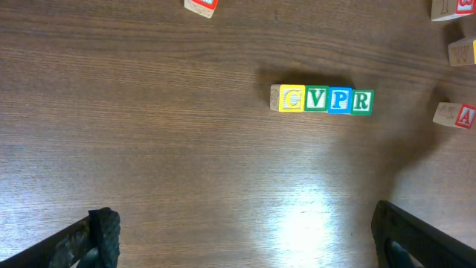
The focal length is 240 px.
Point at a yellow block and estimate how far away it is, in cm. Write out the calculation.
Location: (291, 91)
Opposite edges: (291, 85), (291, 112)
Apparent size = 112 - 85 = 27 px
True size ≈ 3.0 cm
Depth = focal length * true size / apparent size = 240 * 3.0 / 27 = 26.7 cm
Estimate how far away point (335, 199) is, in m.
0.345
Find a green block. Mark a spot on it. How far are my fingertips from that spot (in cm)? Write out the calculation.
Where the fingertips would meet: at (235, 220), depth ≈ 9.5 cm
Green block: at (316, 99), depth ≈ 27.5 cm
Ahead = object depth - fingertip depth = 27.5 - 9.5 = 18.0 cm
Right of the fingertips ≈ 9.0 cm
Down from the fingertips ≈ -7.4 cm
Total distance = sqrt(ahead^2 + right^2 + down^2) = sqrt(18.0^2 + 9.0^2 + (-7.4)^2) = 21.4 cm
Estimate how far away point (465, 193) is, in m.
0.399
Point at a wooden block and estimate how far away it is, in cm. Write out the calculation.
Location: (462, 48)
Opposite edges: (461, 39), (463, 64)
Apparent size = sqrt((463 - 461)^2 + (64 - 39)^2) = 25 px
True size ≈ 3.2 cm
Depth = focal length * true size / apparent size = 240 * 3.2 / 25 = 30.7 cm
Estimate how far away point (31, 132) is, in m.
0.247
